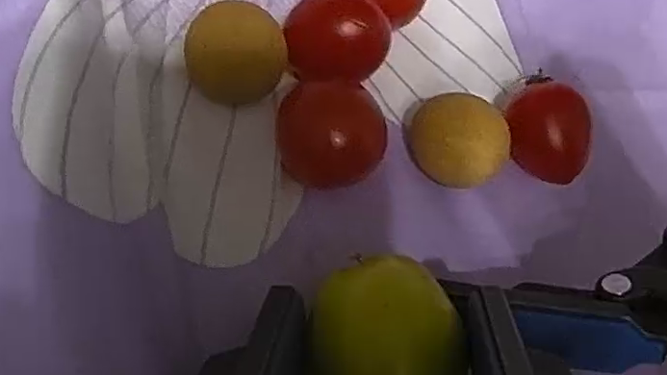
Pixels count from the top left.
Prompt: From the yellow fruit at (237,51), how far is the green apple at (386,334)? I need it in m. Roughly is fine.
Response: 0.08 metres

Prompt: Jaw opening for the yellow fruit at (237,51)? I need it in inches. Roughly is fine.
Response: 1 inch

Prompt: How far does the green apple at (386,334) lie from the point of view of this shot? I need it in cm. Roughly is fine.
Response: 10 centimetres

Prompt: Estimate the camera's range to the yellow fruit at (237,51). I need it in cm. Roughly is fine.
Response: 14 centimetres

